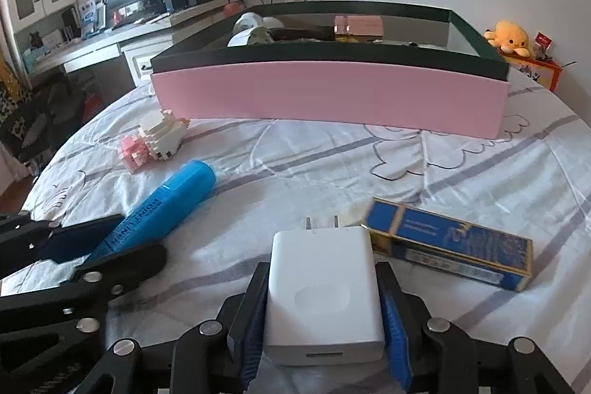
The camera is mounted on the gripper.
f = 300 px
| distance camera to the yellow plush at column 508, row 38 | 0.837 m |
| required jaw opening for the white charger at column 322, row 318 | 0.036 m |
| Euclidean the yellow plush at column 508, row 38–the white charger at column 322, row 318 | 1.202 m |
